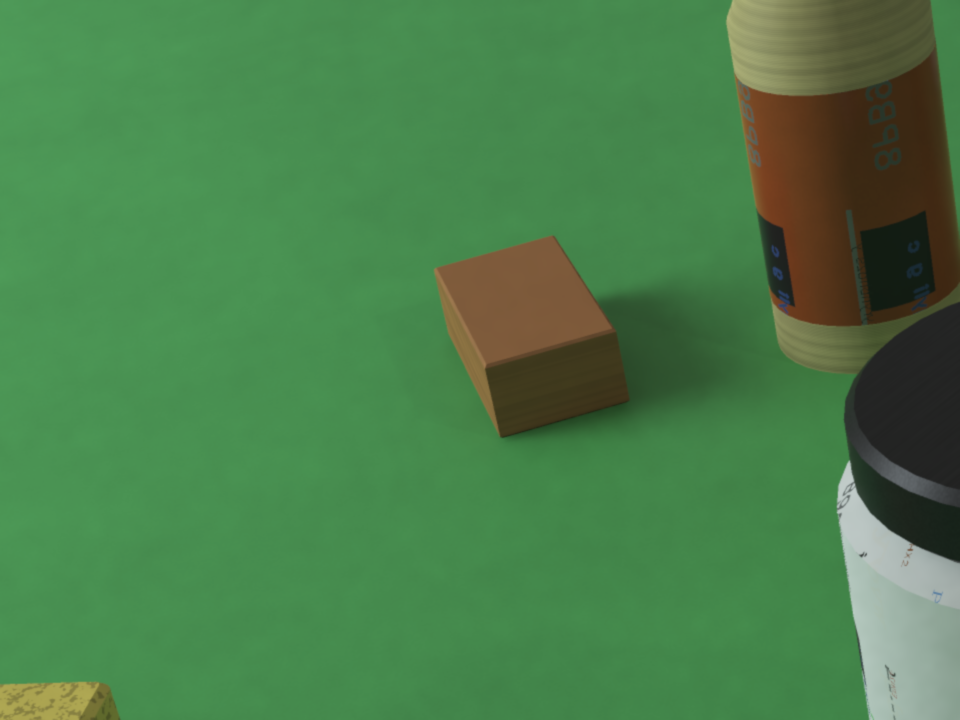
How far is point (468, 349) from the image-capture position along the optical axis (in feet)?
2.31

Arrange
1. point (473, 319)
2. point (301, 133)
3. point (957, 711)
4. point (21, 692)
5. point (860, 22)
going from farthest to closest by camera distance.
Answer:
point (301, 133), point (473, 319), point (860, 22), point (21, 692), point (957, 711)

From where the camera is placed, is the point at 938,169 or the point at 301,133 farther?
the point at 301,133

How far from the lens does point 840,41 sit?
633mm

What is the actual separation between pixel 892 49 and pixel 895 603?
0.25m

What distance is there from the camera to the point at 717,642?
0.58 m

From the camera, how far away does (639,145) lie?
0.85 m

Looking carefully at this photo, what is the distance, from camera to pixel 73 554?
67.8 cm

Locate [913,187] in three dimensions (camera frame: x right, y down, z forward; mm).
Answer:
(115, -46, 657)

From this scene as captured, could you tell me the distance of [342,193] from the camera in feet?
2.83

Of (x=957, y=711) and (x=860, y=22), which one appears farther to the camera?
(x=860, y=22)

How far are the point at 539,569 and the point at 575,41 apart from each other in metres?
0.37

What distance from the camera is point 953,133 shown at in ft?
2.64

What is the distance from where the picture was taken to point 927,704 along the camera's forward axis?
0.43m

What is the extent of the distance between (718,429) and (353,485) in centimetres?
10.1

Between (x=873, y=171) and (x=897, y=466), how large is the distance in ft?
0.82

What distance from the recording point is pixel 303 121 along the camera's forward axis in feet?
3.05

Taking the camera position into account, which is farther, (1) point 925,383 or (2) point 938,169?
(2) point 938,169

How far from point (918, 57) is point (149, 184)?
351 mm

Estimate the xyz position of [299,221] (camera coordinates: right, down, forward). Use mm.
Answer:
(-62, -48, 848)

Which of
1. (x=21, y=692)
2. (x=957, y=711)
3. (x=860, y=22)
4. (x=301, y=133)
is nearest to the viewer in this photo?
(x=957, y=711)

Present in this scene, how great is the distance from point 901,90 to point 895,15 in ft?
0.07

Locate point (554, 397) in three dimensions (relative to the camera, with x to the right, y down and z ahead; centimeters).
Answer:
(2.1, 1.0, 68.5)
